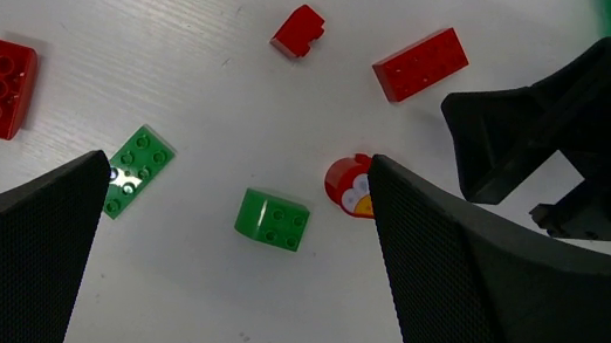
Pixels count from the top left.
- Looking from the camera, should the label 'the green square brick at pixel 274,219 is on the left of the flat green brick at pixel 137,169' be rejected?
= yes
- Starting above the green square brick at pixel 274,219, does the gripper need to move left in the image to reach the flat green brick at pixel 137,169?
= yes
